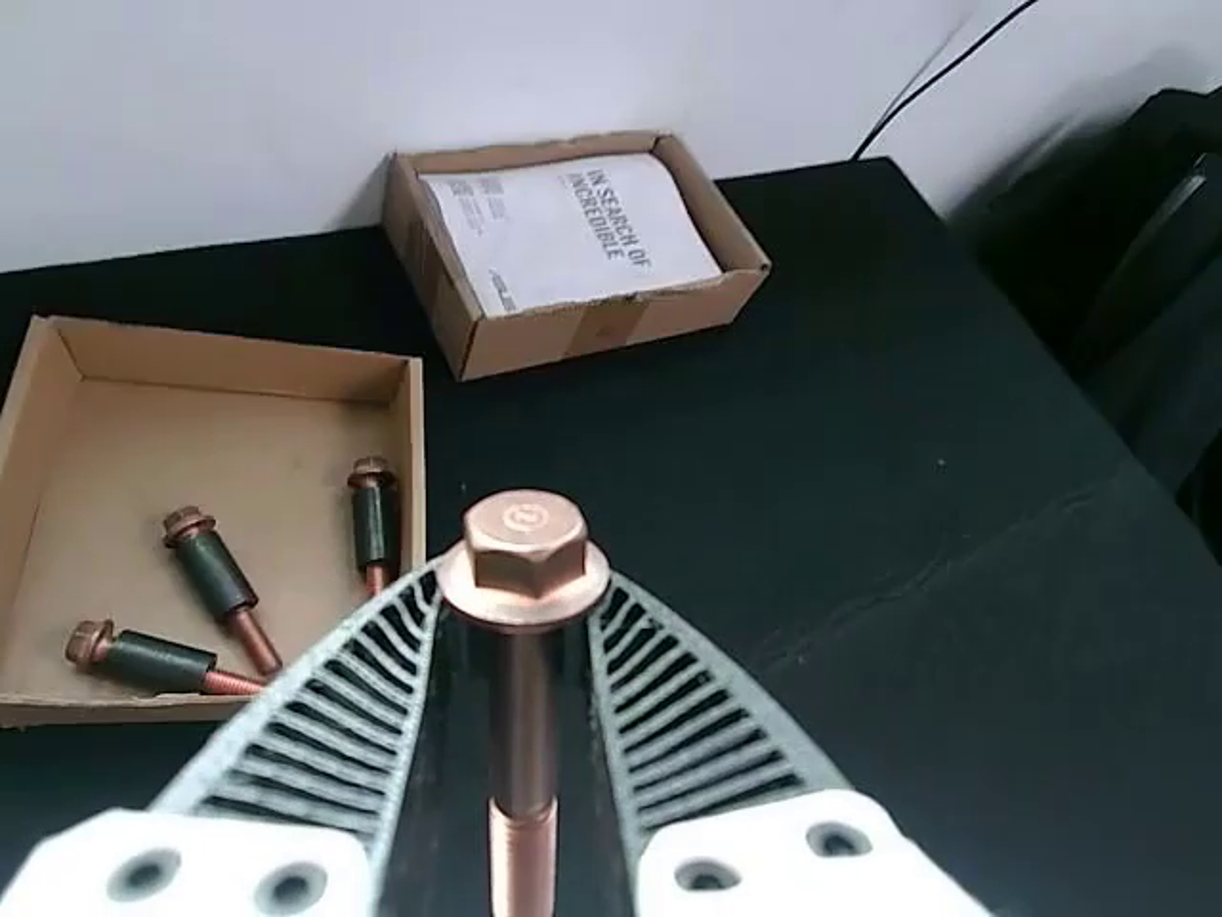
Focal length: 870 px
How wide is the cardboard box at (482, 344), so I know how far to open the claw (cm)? 13.2cm
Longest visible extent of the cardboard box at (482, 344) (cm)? 20.8cm
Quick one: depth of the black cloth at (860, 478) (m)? 0.527m
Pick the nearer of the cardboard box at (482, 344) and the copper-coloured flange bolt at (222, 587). the copper-coloured flange bolt
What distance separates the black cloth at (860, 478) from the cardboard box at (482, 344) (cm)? 24.3cm
